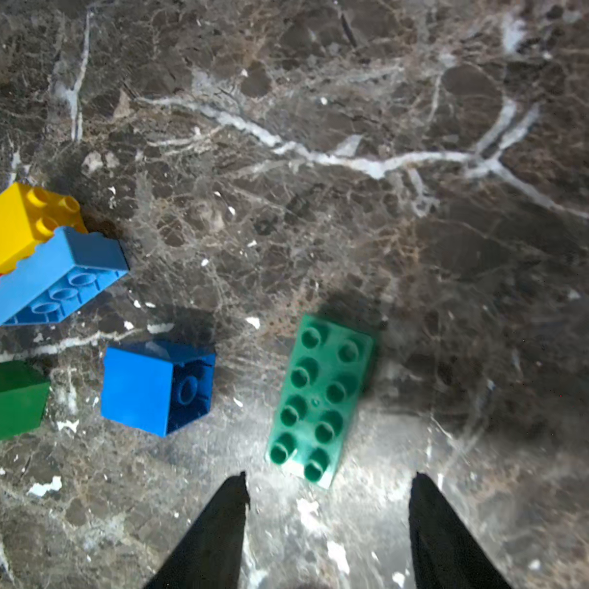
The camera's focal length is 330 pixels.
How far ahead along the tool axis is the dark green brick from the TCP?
44 mm
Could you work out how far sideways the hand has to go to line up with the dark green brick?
left: 2 mm
